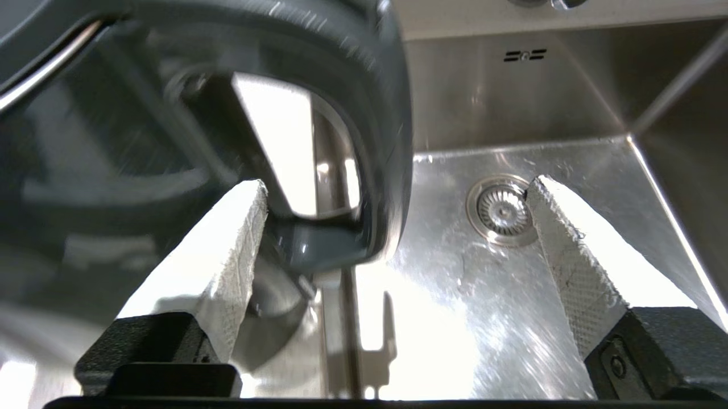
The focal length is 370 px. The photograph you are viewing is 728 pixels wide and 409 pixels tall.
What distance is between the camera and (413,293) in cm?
49.2

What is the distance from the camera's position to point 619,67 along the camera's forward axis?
470 millimetres

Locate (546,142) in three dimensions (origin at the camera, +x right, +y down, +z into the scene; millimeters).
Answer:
(295, -111, 588)

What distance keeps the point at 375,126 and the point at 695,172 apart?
1.993 ft

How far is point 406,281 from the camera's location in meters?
0.498

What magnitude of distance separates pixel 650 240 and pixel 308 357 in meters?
0.530

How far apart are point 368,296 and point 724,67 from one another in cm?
52.7

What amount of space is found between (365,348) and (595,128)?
48.3cm

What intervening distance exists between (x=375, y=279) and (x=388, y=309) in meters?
0.043

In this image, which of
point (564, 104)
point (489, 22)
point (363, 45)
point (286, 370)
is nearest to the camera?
point (363, 45)

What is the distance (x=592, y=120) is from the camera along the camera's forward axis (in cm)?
55.5

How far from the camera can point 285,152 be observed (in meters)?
0.337

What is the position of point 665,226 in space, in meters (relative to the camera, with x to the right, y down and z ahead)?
(0.441, 0.021, 0.531)

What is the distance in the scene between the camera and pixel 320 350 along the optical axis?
0.819ft

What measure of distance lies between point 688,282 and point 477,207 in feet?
0.969

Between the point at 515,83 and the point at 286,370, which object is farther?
the point at 515,83

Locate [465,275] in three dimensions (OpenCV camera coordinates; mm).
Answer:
(140, 87, 504)

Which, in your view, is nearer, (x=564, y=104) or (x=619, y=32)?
(x=619, y=32)

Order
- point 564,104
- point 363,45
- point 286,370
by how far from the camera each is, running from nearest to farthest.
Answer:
point 363,45, point 286,370, point 564,104

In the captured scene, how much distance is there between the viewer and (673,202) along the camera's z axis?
1.746ft

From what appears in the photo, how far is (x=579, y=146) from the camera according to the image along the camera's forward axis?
1.937ft

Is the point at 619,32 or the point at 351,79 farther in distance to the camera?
the point at 619,32

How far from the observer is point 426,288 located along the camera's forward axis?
495mm
